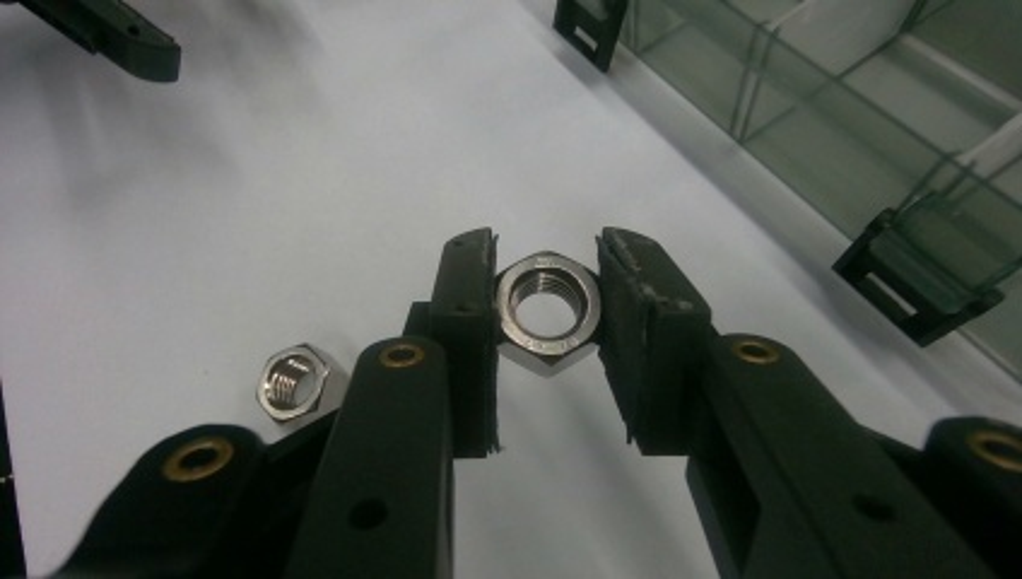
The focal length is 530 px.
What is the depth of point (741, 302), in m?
0.137
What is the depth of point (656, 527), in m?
0.121
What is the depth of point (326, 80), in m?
0.205
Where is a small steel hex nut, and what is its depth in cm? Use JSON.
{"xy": [543, 273], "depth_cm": 9.6}
